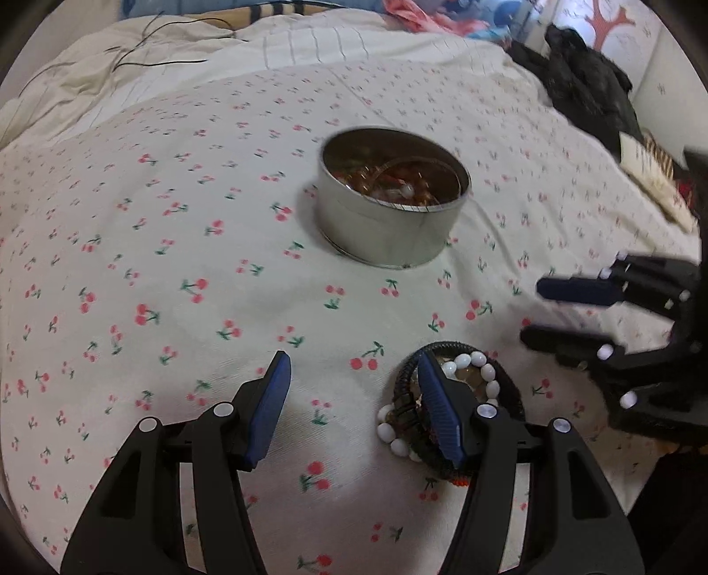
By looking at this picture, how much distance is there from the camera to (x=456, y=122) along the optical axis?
0.277 metres

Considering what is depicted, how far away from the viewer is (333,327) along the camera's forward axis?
0.136 m

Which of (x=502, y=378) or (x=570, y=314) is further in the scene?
(x=570, y=314)

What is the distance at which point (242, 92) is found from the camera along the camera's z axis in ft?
0.857

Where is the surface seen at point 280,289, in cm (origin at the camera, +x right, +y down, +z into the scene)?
(-3.8, 0.0, 14.1)

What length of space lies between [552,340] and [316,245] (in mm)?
143

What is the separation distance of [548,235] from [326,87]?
31.7 cm

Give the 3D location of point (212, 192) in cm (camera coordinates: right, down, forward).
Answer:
(-10.0, -6.9, 16.9)

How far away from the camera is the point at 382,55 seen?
43.5cm

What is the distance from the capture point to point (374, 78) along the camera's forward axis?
0.323 metres

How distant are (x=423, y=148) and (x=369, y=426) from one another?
7.24 inches

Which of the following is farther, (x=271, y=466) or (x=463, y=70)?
(x=463, y=70)

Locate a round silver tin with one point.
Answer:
(392, 201)

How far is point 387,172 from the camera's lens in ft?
0.616

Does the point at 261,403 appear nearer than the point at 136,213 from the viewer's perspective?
Yes

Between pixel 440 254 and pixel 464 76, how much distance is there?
1.674 feet

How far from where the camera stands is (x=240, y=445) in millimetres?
65

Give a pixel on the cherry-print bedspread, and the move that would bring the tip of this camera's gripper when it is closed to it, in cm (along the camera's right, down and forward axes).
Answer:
(176, 265), offset (-10.2, -4.9, 0.6)

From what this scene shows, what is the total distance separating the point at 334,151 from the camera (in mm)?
163
